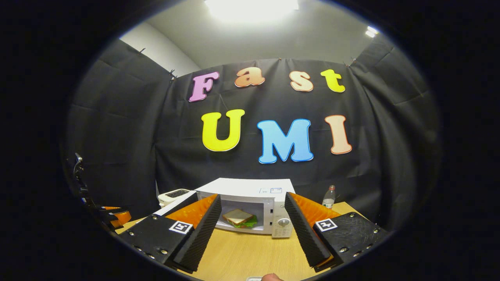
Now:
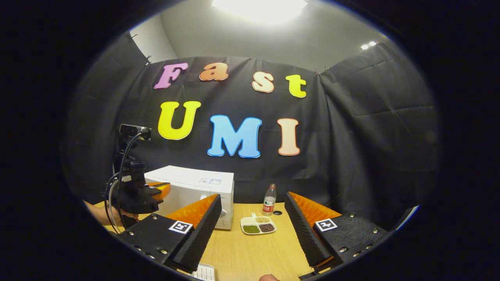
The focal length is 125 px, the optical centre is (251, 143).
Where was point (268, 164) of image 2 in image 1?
[322, 166]
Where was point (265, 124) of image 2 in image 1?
[314, 124]
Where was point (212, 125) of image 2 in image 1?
[260, 132]
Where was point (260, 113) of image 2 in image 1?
[307, 113]
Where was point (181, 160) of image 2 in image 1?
[233, 170]
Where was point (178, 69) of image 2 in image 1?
[210, 79]
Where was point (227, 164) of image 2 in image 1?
[281, 171]
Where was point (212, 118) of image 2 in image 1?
[259, 125]
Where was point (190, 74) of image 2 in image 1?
[224, 82]
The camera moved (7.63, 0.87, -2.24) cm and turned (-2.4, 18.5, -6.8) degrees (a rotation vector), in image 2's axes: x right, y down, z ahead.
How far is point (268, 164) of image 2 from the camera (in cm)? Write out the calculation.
Match in image 1: (322, 166)
Lens distortion: too large to triangulate
Estimated depth ≈ 81.4 cm
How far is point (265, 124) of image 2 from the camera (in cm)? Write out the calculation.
Match in image 1: (314, 124)
Lens distortion: too large to triangulate
Estimated depth ≈ 84.4 cm
